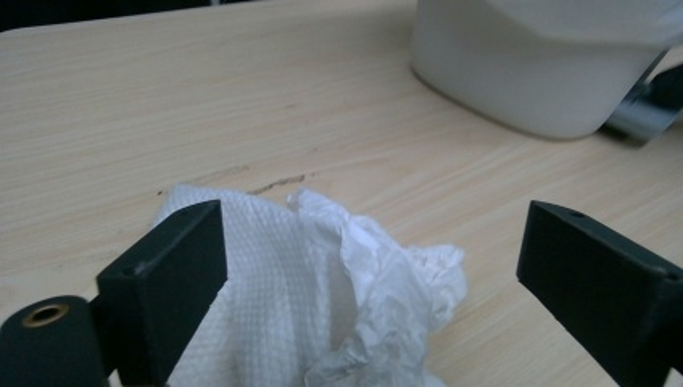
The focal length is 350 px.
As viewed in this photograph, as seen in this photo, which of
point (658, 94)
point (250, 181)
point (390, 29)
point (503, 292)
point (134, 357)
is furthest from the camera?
point (390, 29)

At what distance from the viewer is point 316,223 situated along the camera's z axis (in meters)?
0.130

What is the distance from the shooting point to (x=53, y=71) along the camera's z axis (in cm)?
30.7

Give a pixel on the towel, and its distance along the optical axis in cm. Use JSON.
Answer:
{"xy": [322, 291], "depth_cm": 12.4}

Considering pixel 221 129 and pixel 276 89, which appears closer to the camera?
pixel 221 129

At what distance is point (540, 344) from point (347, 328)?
10.0 centimetres

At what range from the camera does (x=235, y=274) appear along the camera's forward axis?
0.513ft

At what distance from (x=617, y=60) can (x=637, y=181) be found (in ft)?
0.277

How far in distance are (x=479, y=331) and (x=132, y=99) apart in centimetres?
29.6

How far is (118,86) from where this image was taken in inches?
11.57

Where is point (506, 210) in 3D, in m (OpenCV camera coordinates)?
(0.102, 0.010, 0.215)

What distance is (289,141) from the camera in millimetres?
251

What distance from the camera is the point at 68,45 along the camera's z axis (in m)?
0.344

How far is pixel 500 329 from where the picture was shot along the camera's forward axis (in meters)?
0.162

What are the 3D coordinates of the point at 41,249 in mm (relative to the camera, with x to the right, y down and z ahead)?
(-156, 29, 180)

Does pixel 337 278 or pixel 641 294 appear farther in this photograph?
pixel 337 278

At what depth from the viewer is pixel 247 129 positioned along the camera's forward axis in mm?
259

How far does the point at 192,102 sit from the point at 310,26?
0.189m
